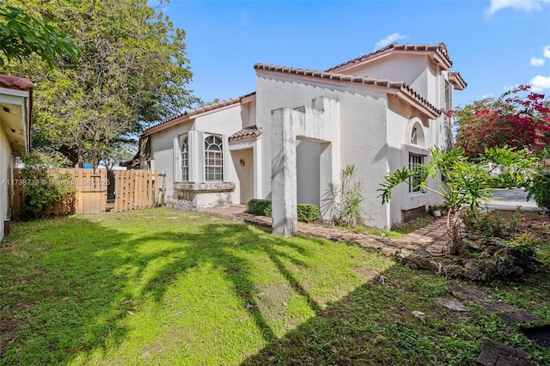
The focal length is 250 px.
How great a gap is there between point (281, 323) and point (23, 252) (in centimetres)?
701

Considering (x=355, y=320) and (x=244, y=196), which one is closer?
(x=355, y=320)

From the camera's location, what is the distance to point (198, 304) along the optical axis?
3.84 metres

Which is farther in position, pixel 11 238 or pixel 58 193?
pixel 58 193

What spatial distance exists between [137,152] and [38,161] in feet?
28.8

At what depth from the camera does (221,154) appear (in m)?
13.6

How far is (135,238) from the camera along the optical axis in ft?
24.7

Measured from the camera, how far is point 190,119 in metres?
12.8

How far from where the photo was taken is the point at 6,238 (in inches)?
289

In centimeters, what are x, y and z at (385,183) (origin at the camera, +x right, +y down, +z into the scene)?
(350, 1, 784)

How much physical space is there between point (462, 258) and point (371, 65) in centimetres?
1020

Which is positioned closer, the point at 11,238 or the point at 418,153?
the point at 11,238

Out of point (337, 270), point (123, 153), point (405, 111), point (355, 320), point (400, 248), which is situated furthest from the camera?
point (123, 153)

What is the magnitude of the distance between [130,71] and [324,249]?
48.6 ft

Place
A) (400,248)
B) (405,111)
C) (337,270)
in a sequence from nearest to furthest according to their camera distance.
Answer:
(337,270)
(400,248)
(405,111)

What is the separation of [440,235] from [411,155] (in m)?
3.65

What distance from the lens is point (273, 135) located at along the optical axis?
26.0ft

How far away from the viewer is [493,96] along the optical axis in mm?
13180

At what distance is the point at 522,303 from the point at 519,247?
1.74m

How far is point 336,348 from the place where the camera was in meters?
2.92

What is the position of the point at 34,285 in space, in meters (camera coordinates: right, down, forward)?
(-4.31, 1.84, 4.45)

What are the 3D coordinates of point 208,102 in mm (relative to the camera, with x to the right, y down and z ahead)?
(-6120, -7384, 22750)

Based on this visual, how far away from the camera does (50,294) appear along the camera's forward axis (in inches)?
163
